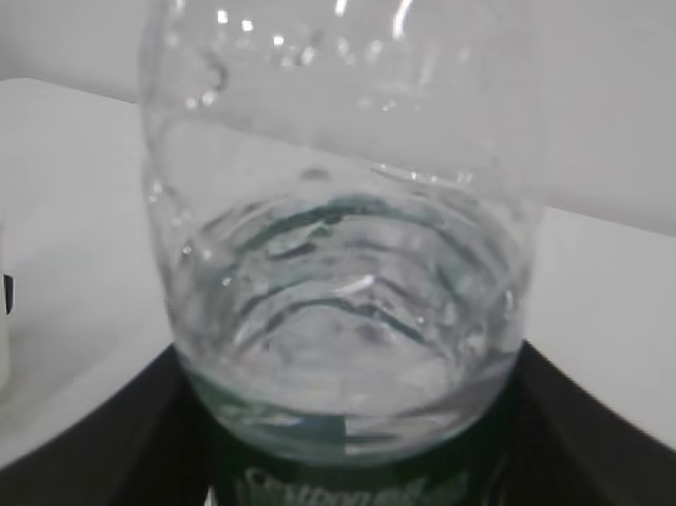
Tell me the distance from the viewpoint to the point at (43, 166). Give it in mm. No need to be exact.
About 565 millimeters.
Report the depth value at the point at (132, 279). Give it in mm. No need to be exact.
About 409 millimeters.
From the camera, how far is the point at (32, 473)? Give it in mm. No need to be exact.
About 72 millimeters.
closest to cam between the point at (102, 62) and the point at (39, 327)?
The point at (39, 327).
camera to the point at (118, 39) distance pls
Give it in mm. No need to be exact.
About 656 millimeters.
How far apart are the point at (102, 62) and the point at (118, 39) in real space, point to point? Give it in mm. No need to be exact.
About 53 millimeters.
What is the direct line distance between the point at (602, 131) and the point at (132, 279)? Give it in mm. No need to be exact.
About 343 millimeters.
